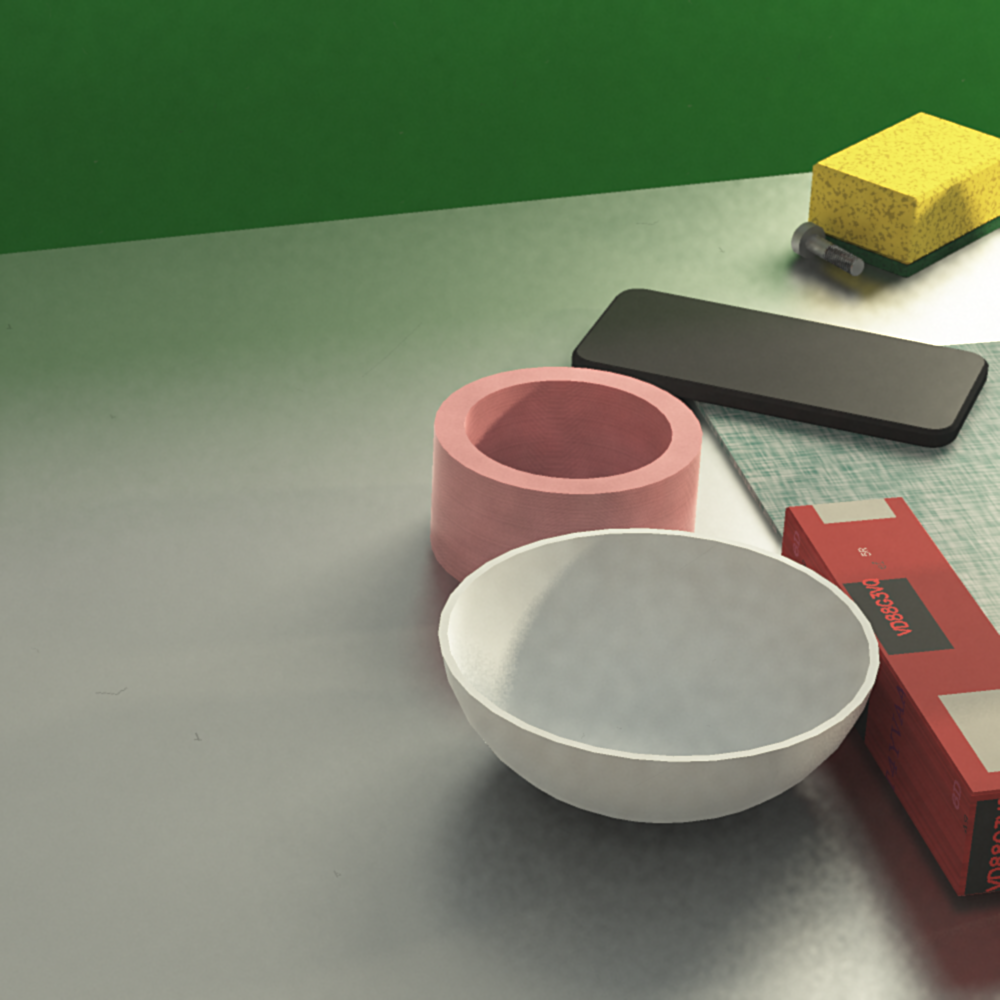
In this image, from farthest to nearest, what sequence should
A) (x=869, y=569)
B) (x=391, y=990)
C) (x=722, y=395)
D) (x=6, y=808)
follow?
(x=722, y=395) > (x=869, y=569) > (x=6, y=808) > (x=391, y=990)

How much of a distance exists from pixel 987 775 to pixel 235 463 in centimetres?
36.5

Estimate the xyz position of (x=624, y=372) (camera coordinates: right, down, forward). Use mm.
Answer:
(50, -51, 1340)

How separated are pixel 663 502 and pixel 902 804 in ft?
0.52

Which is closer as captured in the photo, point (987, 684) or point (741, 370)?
point (987, 684)

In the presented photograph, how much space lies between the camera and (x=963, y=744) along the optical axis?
3.458 feet

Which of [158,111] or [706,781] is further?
[158,111]

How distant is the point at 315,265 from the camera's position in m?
1.44

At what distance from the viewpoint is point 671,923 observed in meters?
1.04

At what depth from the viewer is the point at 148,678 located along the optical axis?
1146mm

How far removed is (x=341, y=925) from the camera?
102.8 cm

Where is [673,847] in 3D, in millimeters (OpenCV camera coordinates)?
(56, 112, 1072)

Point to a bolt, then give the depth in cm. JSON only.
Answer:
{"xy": [817, 244], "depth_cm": 145.4}

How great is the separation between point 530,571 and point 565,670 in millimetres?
36

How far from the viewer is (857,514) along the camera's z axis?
1180 millimetres

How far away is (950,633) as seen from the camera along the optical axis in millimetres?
1112

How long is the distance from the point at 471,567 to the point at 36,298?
29.0 centimetres

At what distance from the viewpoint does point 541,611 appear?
3.744 ft
